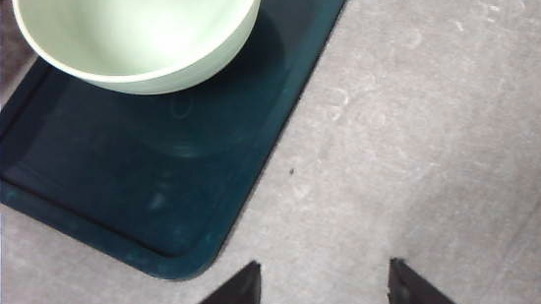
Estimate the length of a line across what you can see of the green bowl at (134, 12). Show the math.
True size ≈ 12.4 cm
Edge pixels: (16, 13), (257, 13)
Apparent size = 257 - 16 = 241 px
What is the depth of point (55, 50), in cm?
23.3
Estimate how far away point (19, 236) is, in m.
0.261
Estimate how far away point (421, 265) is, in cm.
24.9
